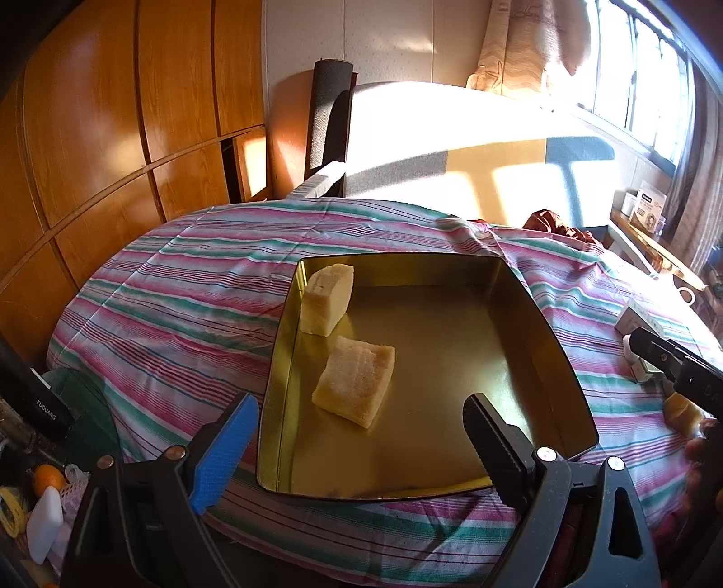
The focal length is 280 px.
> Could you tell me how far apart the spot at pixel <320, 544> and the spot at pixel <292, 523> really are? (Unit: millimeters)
I'd say 28 millimeters.
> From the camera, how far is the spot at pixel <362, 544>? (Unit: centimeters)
I'd estimate 15.8 centimeters.
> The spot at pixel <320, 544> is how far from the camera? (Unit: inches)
The spot at pixel <320, 544> sits about 6.2 inches away.
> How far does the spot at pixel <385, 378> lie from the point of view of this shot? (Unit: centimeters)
Looks like 23.7 centimeters.
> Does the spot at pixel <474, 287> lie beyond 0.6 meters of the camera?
No
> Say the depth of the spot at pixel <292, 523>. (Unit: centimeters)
Somewhere near 16.9 centimeters.
